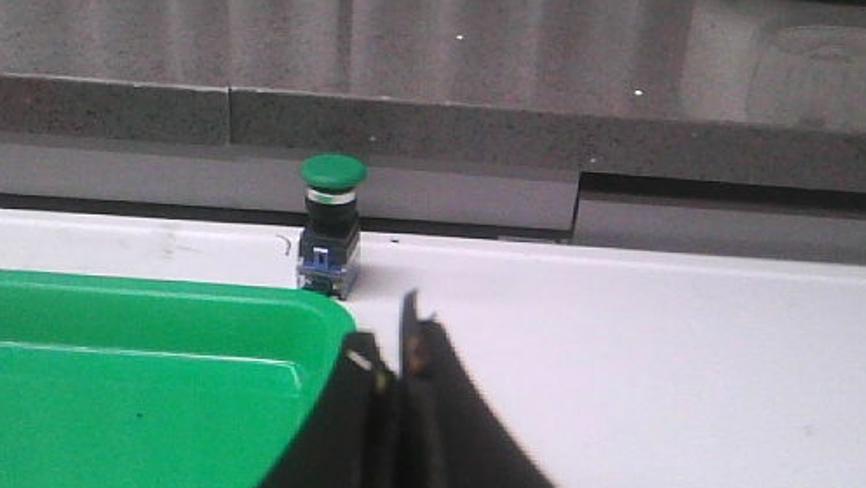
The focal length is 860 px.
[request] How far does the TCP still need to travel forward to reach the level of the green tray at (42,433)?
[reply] ~8.3 in
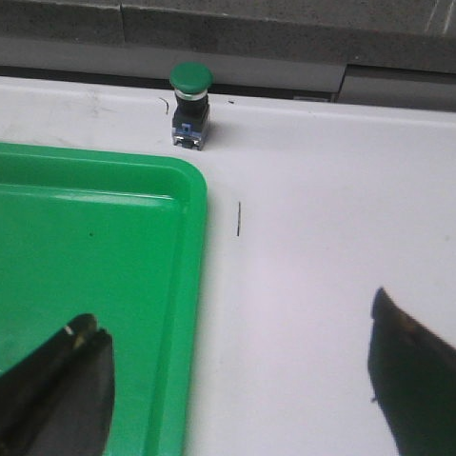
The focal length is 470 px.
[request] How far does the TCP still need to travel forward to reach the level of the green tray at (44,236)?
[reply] ~10.2 in
